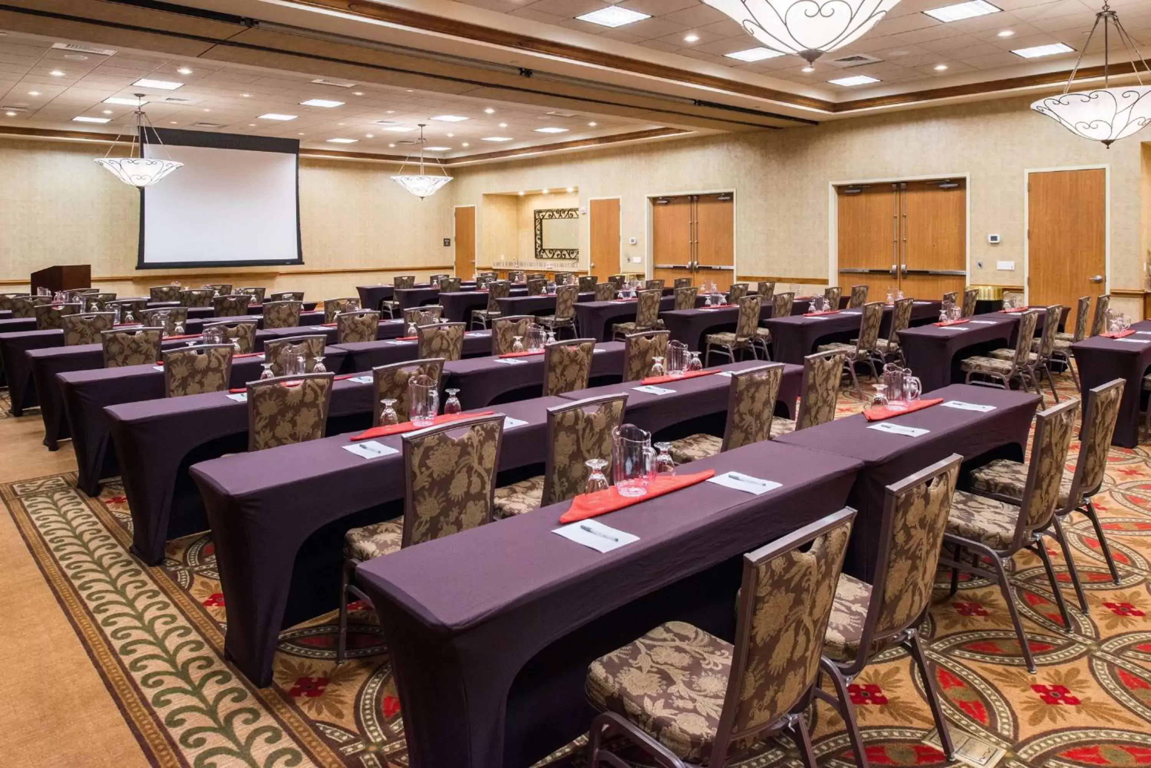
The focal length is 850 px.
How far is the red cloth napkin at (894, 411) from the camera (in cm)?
384.4
